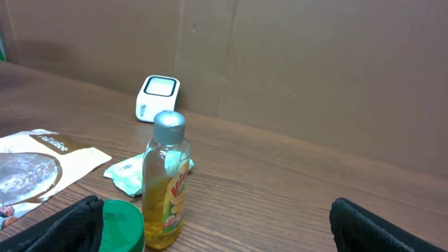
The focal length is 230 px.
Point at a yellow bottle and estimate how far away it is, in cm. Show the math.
Pixel: (166, 189)
Endpoints: (142, 177), (185, 182)
Size in the image = √((185 − 142)² + (182 − 177)²) = 43 px
Real size ≈ 4.5 cm
Depth = focal length × real size / size in the image = 230 × 4.5 / 43 = 24.1 cm
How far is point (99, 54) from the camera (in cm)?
70.3
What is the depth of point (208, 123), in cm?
60.8
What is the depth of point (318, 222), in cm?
34.9
